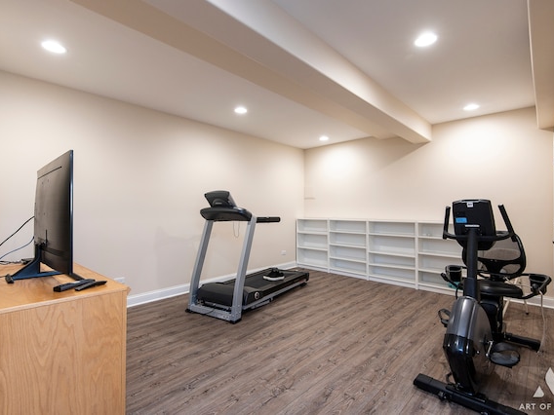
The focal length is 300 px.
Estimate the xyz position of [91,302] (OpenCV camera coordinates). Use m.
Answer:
(-0.85, 0.44, 1.38)

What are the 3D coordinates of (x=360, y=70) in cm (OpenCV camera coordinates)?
(85, -140, 304)

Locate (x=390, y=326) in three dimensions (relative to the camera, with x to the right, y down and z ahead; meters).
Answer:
(1.24, 1.30, 3.25)

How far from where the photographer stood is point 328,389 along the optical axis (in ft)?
7.05

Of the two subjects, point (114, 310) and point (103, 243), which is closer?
point (114, 310)

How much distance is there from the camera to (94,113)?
3585 millimetres

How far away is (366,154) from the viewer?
569cm

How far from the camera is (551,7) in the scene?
1661mm

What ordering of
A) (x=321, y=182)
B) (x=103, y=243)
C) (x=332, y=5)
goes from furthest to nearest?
(x=321, y=182) → (x=103, y=243) → (x=332, y=5)

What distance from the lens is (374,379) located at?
2.27m

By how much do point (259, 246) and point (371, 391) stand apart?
12.0 feet

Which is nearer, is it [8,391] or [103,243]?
[8,391]

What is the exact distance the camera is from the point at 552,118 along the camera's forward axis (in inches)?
139

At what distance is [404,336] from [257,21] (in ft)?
10.0

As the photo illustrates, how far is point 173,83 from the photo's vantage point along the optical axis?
325 cm

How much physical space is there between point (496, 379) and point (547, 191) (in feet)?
9.55

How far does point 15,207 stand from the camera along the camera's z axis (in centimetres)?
304

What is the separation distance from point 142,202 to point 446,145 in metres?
4.62

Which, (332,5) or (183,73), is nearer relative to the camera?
(332,5)

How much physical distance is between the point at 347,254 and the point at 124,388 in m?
4.90

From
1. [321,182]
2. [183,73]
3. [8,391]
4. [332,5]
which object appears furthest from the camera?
[321,182]

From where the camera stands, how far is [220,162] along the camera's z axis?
497 centimetres

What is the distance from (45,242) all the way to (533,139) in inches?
213
